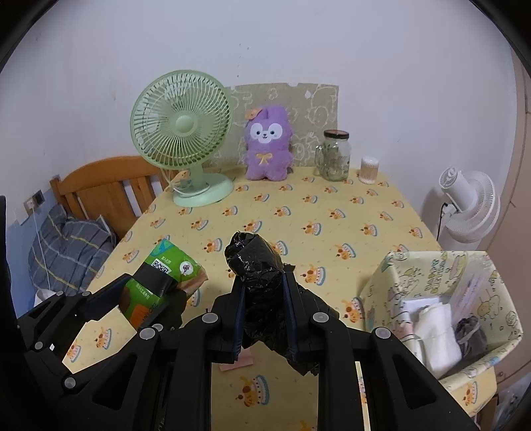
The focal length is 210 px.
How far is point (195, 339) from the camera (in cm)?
6.2
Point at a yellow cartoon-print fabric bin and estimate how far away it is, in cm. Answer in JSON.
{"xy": [404, 274], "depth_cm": 19.5}
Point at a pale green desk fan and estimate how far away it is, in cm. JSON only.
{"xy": [181, 117], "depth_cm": 32.1}
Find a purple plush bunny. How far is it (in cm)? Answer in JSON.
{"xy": [268, 133], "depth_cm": 52.1}
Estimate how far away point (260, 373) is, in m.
0.19
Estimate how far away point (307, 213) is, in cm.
43.3
